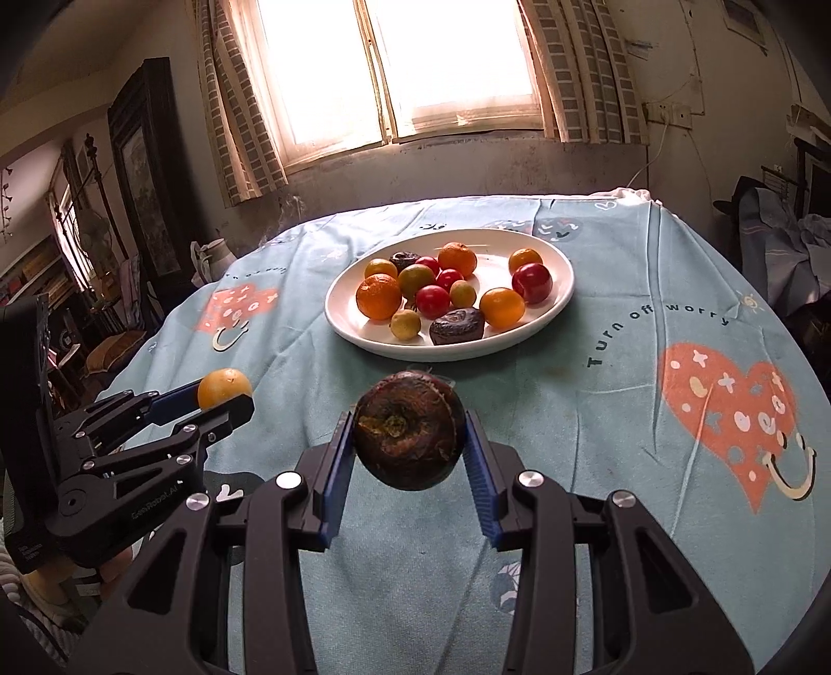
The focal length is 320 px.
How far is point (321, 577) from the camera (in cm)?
13.6
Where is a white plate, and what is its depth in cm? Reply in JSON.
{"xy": [564, 291], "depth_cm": 26.0}
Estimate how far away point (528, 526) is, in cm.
6.3
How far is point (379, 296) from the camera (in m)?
0.298
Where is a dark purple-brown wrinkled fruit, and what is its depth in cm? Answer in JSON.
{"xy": [409, 437], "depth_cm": 10.3}
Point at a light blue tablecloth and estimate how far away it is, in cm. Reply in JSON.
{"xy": [624, 416], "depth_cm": 17.0}
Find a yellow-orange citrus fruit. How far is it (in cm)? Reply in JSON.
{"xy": [225, 388], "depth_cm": 17.0}
